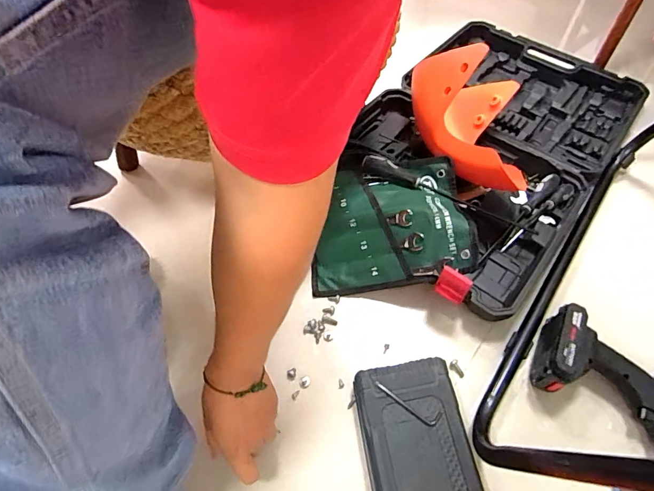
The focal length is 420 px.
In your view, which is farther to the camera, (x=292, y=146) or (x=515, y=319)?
(x=515, y=319)

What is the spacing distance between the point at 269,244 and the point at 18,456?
16.0 cm

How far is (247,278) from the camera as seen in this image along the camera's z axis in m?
0.285

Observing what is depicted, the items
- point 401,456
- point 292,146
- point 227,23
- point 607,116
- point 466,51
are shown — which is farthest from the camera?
point 607,116

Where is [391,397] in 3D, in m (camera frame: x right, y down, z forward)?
(0.078, 0.182, 0.487)

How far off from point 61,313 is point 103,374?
51 millimetres

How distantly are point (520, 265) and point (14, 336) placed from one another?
60.5 cm

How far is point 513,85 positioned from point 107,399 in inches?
28.28

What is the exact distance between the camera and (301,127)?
0.676 feet

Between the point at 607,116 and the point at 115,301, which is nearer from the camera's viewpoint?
the point at 115,301

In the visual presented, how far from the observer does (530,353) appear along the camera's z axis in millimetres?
533

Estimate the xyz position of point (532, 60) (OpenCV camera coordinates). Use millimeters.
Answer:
(447, -400, 875)

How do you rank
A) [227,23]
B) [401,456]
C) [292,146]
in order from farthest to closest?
[401,456]
[292,146]
[227,23]

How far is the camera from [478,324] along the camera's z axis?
573 millimetres

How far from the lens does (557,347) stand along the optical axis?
1.588ft

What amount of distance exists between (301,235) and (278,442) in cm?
34.1

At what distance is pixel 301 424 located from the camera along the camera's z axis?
512mm

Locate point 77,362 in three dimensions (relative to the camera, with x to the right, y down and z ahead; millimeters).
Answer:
(-122, 58, 215)

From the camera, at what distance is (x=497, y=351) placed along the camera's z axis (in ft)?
1.789

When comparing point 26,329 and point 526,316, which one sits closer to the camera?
point 26,329

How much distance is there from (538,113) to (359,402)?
680 mm

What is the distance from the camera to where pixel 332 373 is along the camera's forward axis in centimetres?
54.5

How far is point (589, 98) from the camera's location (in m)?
0.815
